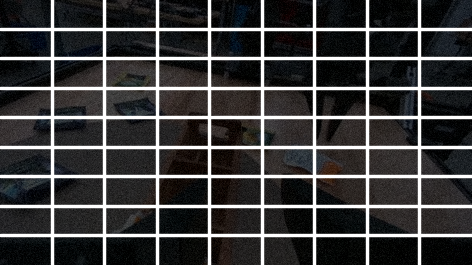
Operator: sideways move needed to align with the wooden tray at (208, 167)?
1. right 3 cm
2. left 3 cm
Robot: 2
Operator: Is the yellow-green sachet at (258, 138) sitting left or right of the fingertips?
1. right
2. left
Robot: 1
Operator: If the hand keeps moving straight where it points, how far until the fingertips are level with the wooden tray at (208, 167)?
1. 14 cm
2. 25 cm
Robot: 1
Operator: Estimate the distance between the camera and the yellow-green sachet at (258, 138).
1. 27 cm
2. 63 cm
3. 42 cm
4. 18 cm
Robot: 3
